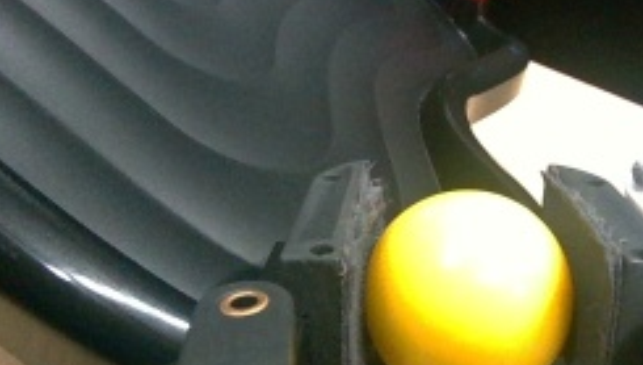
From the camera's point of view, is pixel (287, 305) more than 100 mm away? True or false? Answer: false
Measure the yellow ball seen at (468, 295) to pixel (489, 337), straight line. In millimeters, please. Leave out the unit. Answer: 7
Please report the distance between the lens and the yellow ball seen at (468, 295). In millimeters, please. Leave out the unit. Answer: 80
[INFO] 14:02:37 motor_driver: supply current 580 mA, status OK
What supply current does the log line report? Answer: The log line reports a supply current of 580 mA.
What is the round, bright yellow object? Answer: A yellow ball
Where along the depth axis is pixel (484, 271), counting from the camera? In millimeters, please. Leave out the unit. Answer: 81
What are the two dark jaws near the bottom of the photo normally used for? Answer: Gripping and holding things
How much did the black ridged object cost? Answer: I can't tell its price from the photo.
